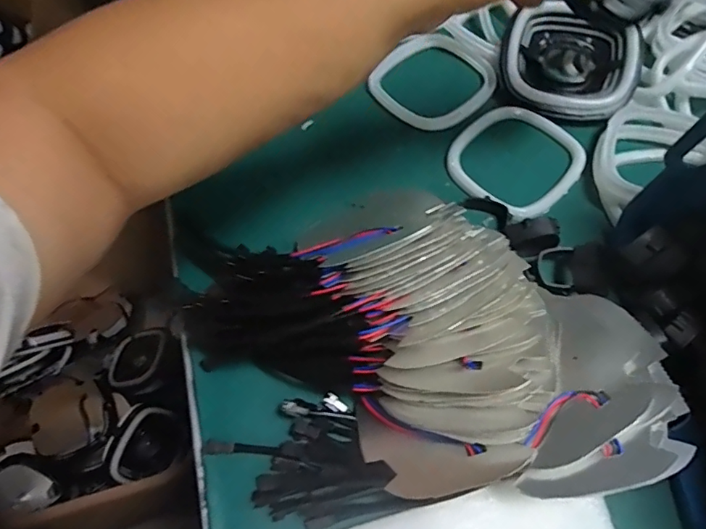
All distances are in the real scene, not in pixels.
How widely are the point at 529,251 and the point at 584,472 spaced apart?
0.19 metres

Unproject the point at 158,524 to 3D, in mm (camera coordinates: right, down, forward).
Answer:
(-227, 303, 583)

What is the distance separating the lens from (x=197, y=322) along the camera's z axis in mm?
415

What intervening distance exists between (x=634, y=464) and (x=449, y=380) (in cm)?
12.4

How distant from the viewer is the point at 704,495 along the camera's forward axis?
0.36m

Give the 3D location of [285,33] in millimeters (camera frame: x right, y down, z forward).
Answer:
(-39, -132, 285)

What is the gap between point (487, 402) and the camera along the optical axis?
0.33 meters

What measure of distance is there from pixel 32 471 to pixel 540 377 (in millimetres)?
860

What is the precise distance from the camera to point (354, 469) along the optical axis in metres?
0.35

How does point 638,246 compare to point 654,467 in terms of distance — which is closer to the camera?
point 654,467

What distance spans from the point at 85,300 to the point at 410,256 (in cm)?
95.9

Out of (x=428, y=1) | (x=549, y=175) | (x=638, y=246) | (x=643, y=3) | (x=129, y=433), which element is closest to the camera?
(x=428, y=1)

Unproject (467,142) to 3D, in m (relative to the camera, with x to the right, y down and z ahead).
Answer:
(0.117, -0.126, 0.515)

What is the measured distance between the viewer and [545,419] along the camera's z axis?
0.33m

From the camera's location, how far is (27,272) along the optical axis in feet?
0.73

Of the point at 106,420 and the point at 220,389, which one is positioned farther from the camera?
the point at 106,420

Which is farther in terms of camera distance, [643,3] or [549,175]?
[549,175]

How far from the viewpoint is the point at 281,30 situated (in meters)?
0.28

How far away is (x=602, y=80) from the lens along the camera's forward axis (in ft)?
1.77

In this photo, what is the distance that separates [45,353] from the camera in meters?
1.03

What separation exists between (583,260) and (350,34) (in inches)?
10.77

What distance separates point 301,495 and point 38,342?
35.82 inches

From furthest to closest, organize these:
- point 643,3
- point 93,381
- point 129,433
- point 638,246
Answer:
point 93,381
point 129,433
point 638,246
point 643,3
